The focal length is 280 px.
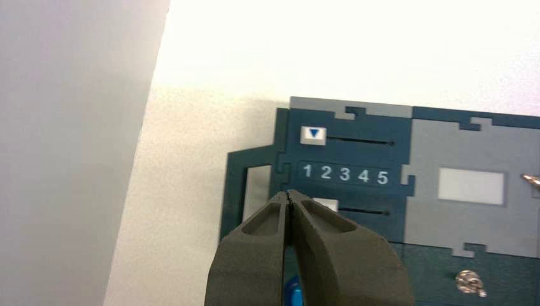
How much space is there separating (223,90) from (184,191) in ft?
0.416

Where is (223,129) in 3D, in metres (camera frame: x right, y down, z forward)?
(-0.054, -0.029, 0.324)

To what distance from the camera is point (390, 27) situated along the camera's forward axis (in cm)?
32.1

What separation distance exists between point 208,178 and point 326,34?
21.9 cm

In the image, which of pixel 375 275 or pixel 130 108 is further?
pixel 130 108

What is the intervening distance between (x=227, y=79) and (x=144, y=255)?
227mm

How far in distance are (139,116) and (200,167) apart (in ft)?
0.308

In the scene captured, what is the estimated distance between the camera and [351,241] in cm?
8.2

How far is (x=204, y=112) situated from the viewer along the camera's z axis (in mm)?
328

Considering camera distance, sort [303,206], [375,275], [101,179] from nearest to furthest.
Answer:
1. [375,275]
2. [303,206]
3. [101,179]

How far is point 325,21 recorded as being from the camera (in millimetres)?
327

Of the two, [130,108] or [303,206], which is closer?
[303,206]

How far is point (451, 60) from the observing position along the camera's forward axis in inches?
12.32

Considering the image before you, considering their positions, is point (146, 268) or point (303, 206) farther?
point (146, 268)

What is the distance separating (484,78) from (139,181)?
0.414m

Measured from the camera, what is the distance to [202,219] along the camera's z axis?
315mm

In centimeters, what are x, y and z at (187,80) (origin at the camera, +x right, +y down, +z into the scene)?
(-9.9, -8.9, 33.3)

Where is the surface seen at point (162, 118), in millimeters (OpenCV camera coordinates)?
(-128, -42, 331)

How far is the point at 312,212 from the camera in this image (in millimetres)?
110

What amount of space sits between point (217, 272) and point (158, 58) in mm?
328

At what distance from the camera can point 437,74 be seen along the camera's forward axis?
313 mm

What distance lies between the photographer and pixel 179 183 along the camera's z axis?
1.055 ft

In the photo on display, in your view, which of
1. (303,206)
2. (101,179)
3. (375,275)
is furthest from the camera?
(101,179)
